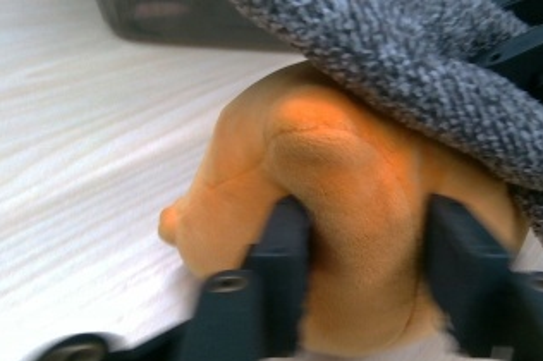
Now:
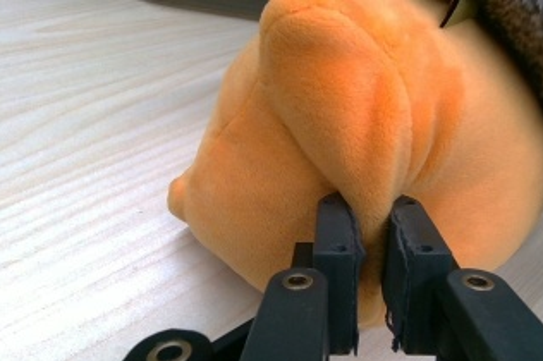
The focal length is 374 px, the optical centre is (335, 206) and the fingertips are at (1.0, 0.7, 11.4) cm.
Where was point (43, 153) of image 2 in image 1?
[36, 188]
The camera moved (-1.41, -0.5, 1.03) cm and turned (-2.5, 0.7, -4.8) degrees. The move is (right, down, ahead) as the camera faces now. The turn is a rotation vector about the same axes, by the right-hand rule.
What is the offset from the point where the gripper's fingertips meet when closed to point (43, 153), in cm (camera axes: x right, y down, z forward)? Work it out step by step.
Same point in image 1: (36, 188)
Lens distortion: small
Corrected for the turn = (36, 188) rotated by (2.5, -0.7, 4.8) degrees = (30, 146)
Parallax in x = 30 - 43 = -13 px
Pixels from centre = 30 - 335 = -305 px
Depth = (focal length · move right - pixels from centre · move ahead) / parallax = (374 · (-1.41) - (-305) · 1.03) / (-13) = (-527.34 - (-314.15)) / (-13) = -213.19 / (-13) = 16.4 cm
Right of the camera = (x - centre x) · depth / focal length = (43 - 335) · 16.4 / 374 = -12.8 cm
Down from the camera = (y - centre y) · depth / focal length = (153 - 206) · 16.4 / 374 = -2.3 cm
Offset = (right, down, depth) - fingertips = (-12.8, -2.3, 16.4) - (1.0, 0.7, 11.4) = (-13.8, -3.0, 5.0) cm
Would the fingertips close on that exact spot? no
